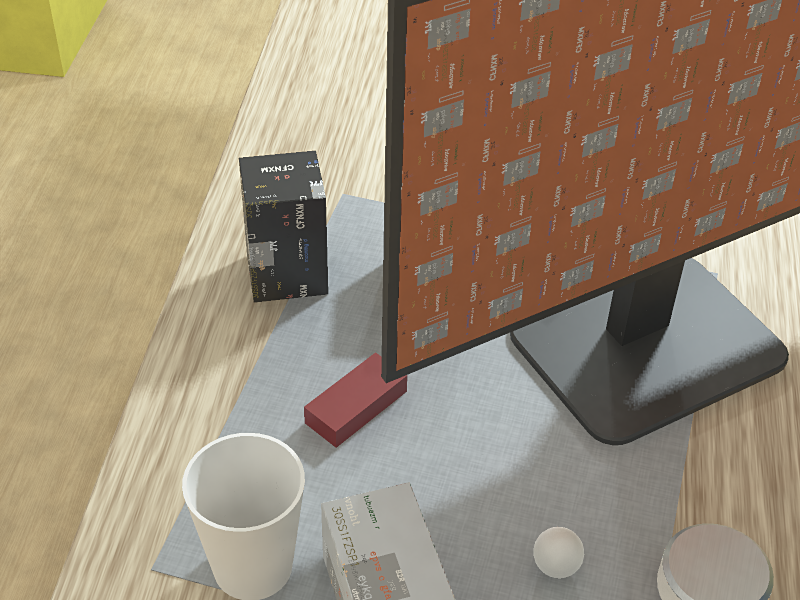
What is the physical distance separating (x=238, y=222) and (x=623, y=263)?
0.425m

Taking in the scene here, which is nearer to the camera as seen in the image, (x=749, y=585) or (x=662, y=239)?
(x=749, y=585)

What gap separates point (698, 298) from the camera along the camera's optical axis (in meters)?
1.224

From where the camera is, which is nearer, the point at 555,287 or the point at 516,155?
the point at 516,155

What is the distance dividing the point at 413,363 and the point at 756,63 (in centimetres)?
35.4

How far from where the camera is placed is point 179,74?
2.528m

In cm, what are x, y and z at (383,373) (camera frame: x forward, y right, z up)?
(100.7, -1.3, -5.8)

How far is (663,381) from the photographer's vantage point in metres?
1.148

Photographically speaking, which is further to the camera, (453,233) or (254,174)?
(254,174)

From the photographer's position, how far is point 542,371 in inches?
45.45

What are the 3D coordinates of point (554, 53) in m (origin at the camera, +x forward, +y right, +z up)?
(0.863, 0.105, 0.167)

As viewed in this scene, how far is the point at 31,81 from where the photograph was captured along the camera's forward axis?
2.500 m

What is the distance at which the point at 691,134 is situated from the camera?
39.44 inches

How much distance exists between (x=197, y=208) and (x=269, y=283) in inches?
42.40

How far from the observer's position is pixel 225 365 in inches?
45.86

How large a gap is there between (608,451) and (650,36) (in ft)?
1.234

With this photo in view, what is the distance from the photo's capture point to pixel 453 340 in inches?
40.08
